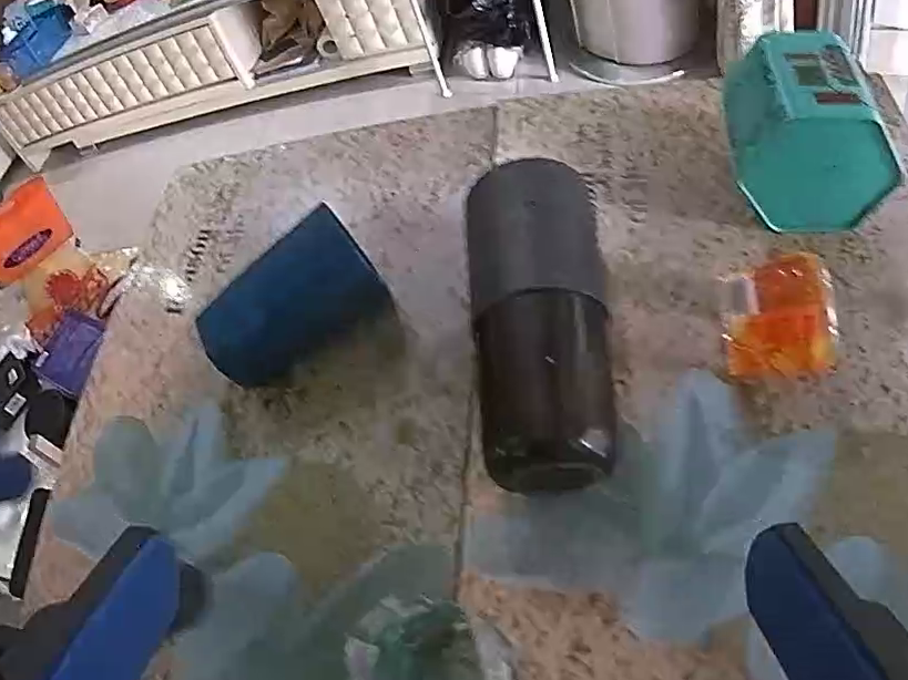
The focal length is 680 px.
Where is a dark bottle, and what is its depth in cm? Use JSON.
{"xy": [549, 424], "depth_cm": 30.9}
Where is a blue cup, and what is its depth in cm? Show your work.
Position in the image: (315, 285)
Endpoints: (253, 261), (317, 348)
Size in pixels = sqrt((317 - 253)**2 + (348 - 261)**2) = 108 px
Real size ~ 6.8 cm
Distance = focal length * real size / size in pixels = 680 * 6.8 / 108 = 42.8 cm
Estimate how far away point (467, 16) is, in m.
1.689
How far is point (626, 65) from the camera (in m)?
1.659
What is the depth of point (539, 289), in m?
0.335
